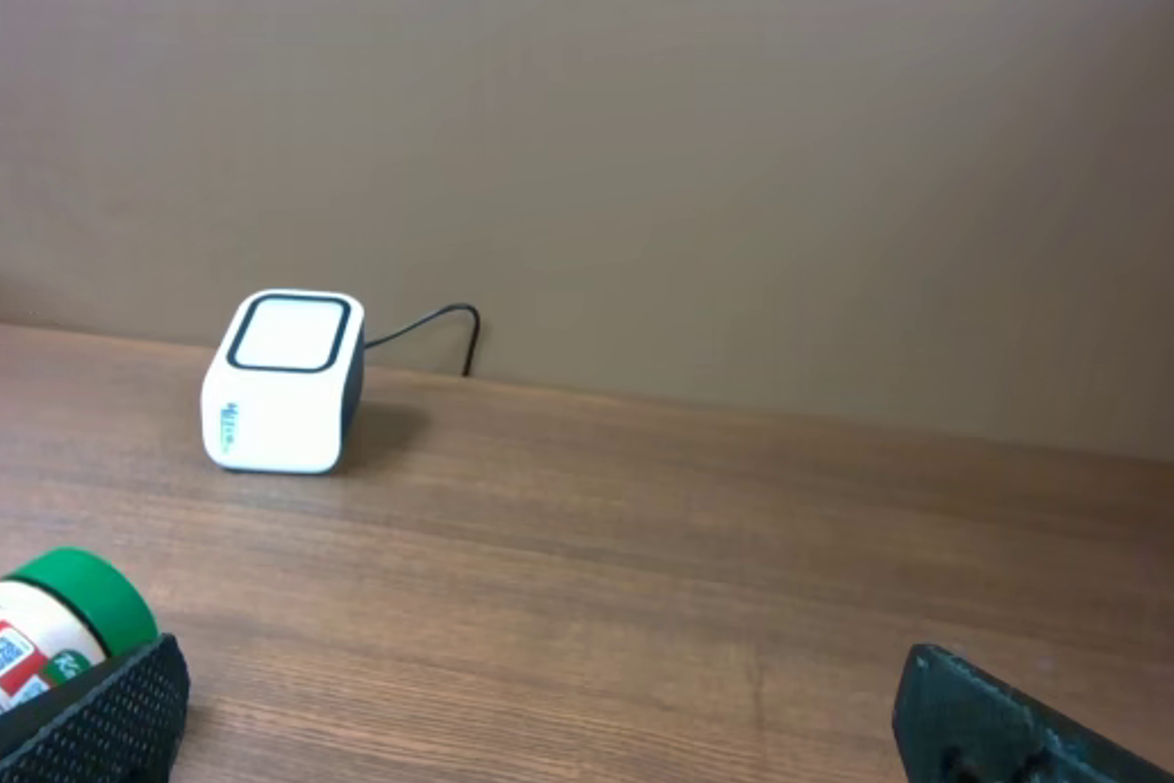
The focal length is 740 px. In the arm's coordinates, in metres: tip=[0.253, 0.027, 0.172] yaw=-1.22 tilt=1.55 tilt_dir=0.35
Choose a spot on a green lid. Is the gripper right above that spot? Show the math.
Green lid: at (71, 572)
Spot straight below the gripper: below the image
Error right in the image ≈ -0.175 m
Error up in the image ≈ 0.158 m
Image right, in the arm's axes = (cos(yaw), sin(yaw)) = (cos(-1.22), sin(-1.22)) = (0.344, -0.939)
Image up, in the arm's axes = (-sin(yaw), cos(yaw)) = (0.939, 0.344)
Move = error right × image right + error up × image up = -0.175 × (0.344, -0.939) + 0.158 × (0.939, 0.344) = (0.088, 0.219) m
Goal = tip + move = (0.253, 0.027) + (0.088, 0.219) = (0.341, 0.246) m
Length of the move = √(0.088² + 0.219²) = 0.236 m
Lined up (within 0.02 m)? 0.236 ≥ 0.02, so no
